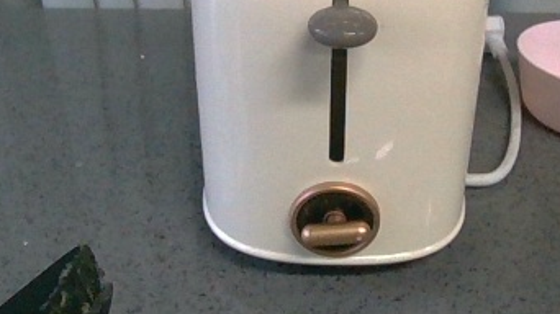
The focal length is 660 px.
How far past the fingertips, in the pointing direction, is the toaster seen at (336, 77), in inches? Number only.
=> 5.8
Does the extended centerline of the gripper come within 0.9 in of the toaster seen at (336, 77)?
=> No
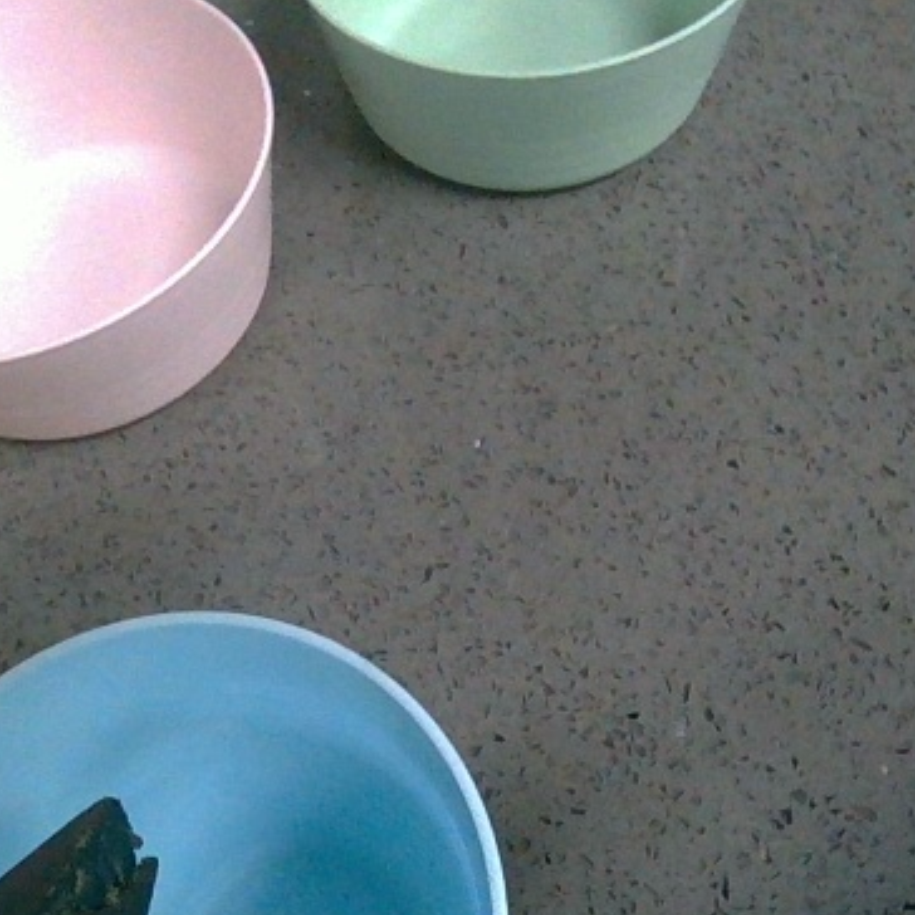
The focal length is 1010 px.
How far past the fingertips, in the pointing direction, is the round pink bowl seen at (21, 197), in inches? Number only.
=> 8.3
